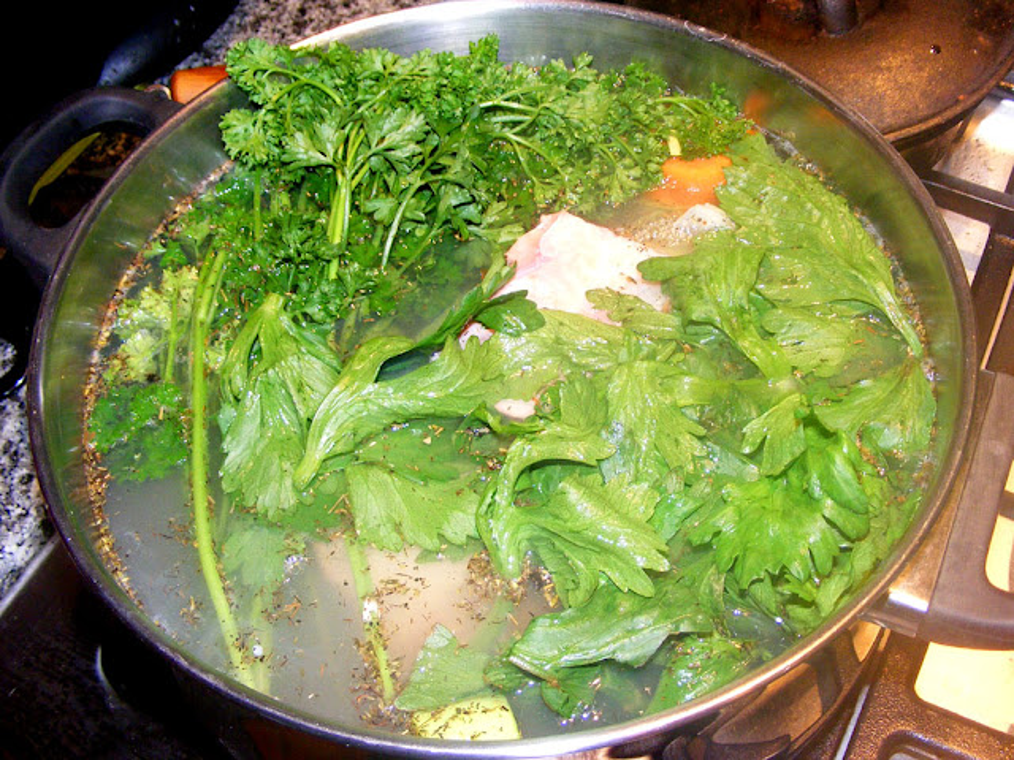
If you measured from the camera, would the raw chicken piece at (x=587, y=268) or the yellow vegetable piece at (x=469, y=721) be closer?
The yellow vegetable piece.
i need the depth for the carrot slice at (x=691, y=179)
43.5 cm.
